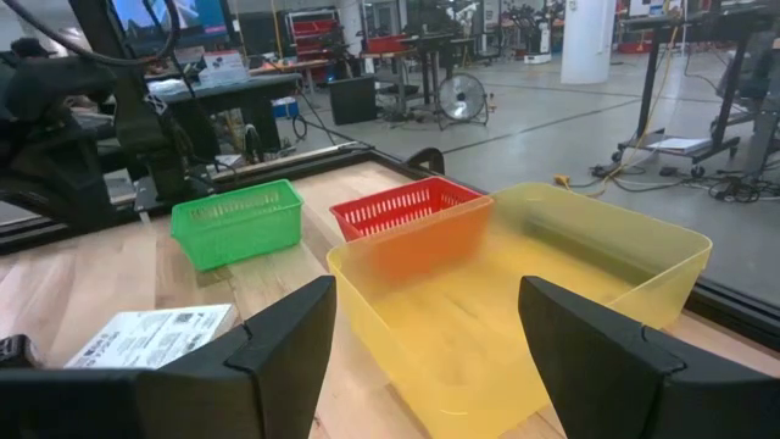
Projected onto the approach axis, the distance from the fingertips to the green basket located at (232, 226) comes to 33.2 centimetres.
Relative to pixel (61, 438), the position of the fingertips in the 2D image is higher.
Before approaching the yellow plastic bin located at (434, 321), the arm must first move 2.7 centimetres to the right and 14.7 centimetres down.
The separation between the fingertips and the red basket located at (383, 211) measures 37.7 centimetres.
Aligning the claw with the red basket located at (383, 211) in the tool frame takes 2.1 centimetres to the left and 10.2 centimetres down.
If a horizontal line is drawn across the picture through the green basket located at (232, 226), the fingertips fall below it.
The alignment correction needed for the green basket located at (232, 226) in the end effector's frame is 19.7 centimetres to the left and 11.0 centimetres down.
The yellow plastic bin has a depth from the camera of 34.7 centimetres.
